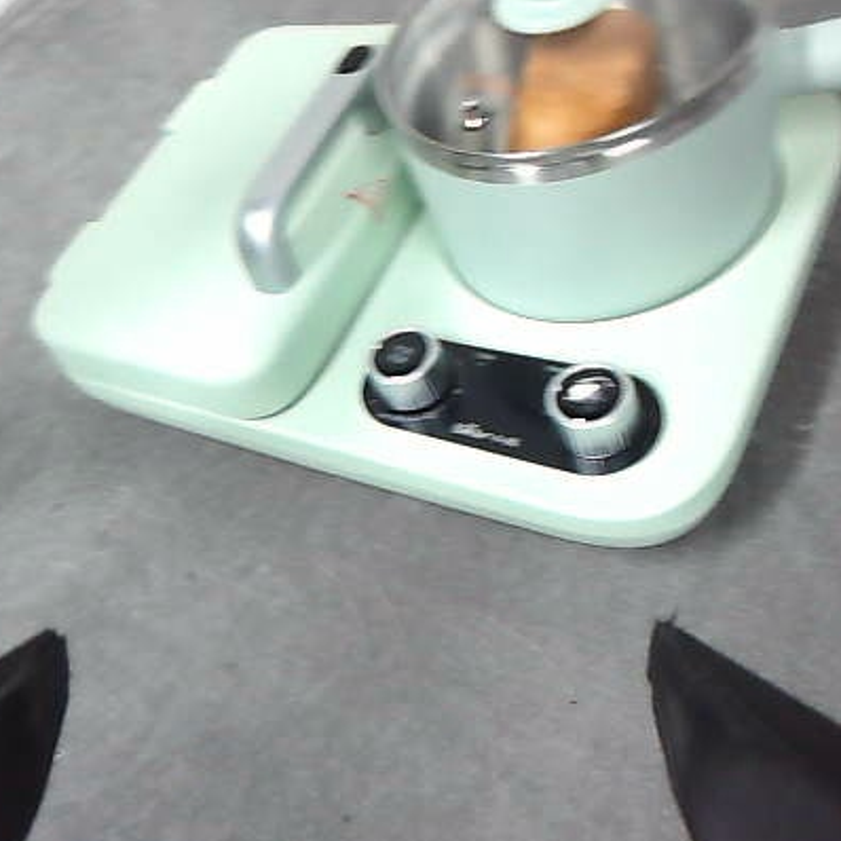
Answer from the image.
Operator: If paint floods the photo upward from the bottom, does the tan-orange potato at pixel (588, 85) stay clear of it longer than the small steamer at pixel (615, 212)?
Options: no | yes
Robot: yes
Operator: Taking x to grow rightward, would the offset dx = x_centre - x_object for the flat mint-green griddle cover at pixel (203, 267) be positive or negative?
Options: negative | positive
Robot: positive
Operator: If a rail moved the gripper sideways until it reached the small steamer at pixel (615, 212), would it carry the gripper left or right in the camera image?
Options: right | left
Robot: right
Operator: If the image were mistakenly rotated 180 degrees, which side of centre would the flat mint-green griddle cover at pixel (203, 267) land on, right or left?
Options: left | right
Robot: right
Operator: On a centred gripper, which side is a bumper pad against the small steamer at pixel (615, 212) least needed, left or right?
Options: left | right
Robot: left
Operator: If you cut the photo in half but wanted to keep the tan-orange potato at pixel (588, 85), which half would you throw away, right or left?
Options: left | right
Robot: left
